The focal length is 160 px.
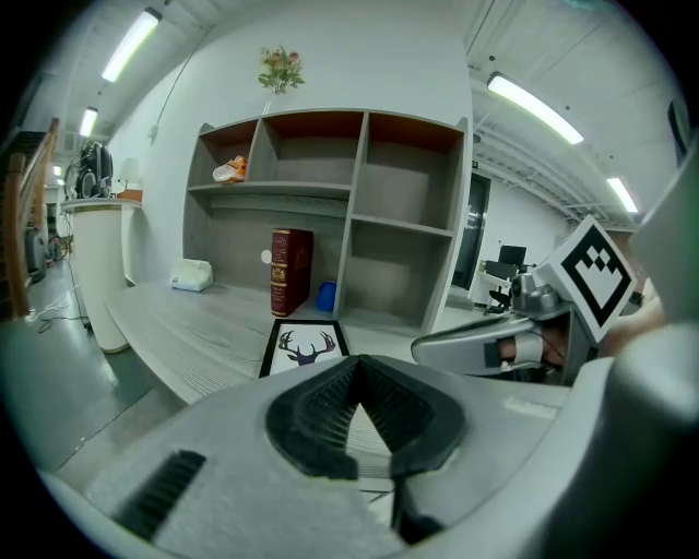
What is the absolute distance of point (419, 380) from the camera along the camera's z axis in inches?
2.72

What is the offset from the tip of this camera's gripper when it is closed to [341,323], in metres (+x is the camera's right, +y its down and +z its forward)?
(-0.040, 0.069, 0.307)

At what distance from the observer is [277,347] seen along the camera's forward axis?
0.275 metres

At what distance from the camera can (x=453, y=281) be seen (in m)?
3.088

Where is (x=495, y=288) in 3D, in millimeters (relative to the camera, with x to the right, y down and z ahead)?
(2802, 242, 2671)

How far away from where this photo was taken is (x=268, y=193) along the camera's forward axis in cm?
46.9

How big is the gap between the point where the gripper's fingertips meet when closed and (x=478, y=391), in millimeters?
75

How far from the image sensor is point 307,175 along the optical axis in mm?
472

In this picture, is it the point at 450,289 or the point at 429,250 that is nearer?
the point at 429,250

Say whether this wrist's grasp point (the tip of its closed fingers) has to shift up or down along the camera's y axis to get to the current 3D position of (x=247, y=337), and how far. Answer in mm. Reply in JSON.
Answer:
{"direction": "down", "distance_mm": 71}

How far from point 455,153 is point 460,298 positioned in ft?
11.042

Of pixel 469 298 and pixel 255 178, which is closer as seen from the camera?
pixel 255 178

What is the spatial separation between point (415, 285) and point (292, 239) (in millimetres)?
385

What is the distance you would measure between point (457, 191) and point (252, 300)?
0.625 m

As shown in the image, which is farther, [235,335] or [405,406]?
[235,335]

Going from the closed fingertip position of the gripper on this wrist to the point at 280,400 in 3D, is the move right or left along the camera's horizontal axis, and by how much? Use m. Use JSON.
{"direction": "left", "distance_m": 0.037}

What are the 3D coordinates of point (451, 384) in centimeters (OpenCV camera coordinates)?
(4.5, 5.0, 6.1)

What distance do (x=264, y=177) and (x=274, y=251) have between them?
0.924 ft

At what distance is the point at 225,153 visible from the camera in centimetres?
46.4

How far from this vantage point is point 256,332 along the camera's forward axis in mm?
312

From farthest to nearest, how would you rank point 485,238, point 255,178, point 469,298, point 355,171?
point 469,298 > point 485,238 > point 255,178 > point 355,171

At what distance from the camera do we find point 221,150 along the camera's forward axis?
45.7 cm

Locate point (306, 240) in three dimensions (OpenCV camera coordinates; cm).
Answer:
(-13.4, -10.2, 44.9)

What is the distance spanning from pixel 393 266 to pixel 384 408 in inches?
17.79

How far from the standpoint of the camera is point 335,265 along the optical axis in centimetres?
52.5

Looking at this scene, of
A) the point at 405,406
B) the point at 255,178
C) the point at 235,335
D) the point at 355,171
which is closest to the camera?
the point at 405,406

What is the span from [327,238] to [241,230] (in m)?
0.339
